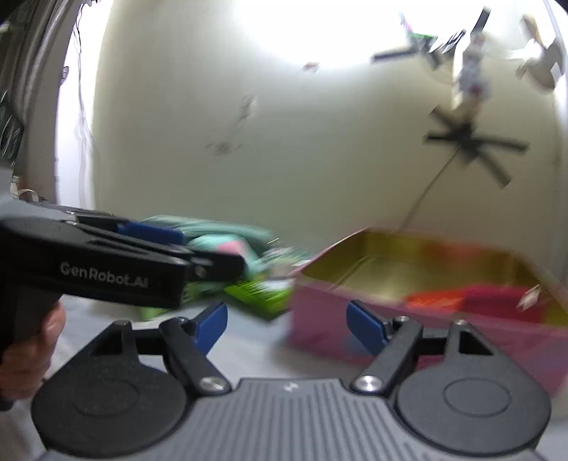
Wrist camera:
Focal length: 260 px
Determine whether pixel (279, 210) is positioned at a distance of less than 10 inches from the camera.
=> no
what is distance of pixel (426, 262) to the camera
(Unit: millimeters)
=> 436 millimeters
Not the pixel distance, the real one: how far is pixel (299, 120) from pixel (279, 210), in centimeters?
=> 18.8 centimeters
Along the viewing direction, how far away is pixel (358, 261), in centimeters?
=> 47.2 centimeters
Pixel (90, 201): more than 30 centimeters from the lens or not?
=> yes
